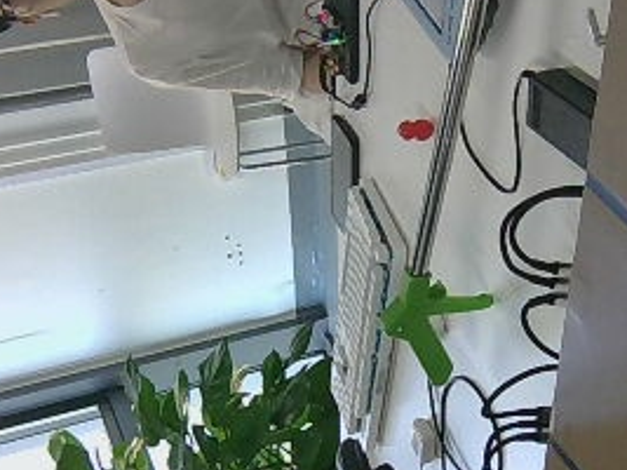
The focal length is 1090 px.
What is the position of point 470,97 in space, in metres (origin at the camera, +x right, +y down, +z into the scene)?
(0.148, -0.129, 1.033)

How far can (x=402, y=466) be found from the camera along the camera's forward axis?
4.792 feet

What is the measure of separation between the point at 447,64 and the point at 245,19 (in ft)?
2.093

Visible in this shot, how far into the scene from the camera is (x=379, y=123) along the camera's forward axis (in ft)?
4.173

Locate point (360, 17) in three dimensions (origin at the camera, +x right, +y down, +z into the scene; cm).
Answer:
(5.4, -24.4, 126.4)

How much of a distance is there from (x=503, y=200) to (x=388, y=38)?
26.6cm

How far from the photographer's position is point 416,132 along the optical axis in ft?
3.712

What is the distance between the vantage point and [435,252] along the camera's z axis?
120.1 centimetres

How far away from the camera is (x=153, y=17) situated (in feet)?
5.172

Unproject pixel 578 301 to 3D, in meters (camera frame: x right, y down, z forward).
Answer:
(0.188, 0.047, 0.762)

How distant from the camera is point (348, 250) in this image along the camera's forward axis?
1.412 m

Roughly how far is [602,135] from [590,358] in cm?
16.8

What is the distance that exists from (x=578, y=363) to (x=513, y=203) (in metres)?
0.248

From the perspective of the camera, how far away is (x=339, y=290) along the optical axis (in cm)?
151.8

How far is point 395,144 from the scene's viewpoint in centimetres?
123.1

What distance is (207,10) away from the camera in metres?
1.593
